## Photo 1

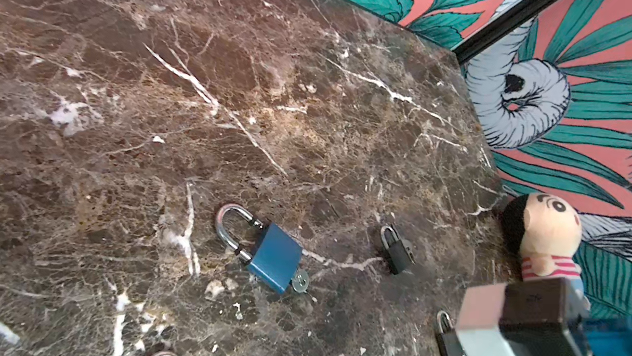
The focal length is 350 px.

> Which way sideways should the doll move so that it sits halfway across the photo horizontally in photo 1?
left
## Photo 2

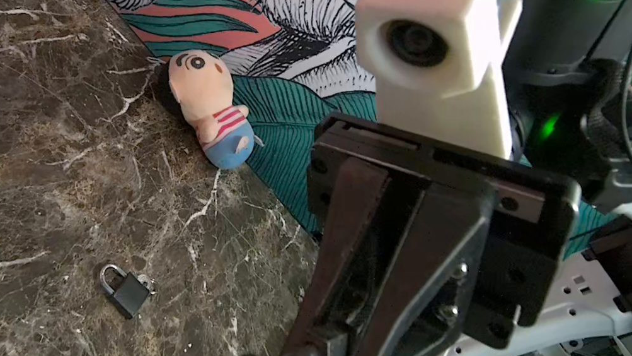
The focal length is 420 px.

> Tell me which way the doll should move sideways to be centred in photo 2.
right
